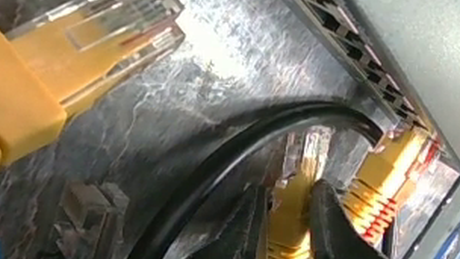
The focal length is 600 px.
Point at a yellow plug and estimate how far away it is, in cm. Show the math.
Pixel: (5, 93)
Edge pixels: (28, 22), (76, 114)
Apparent size = sqrt((76 - 28)^2 + (114 - 22)^2) = 104 px
Physical size ≈ 1.3 cm
Depth = focal length * physical size / apparent size = 600 * 1.3 / 104 = 7.5 cm
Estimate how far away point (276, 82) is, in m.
0.132
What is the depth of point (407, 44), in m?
0.105
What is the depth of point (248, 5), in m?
0.111
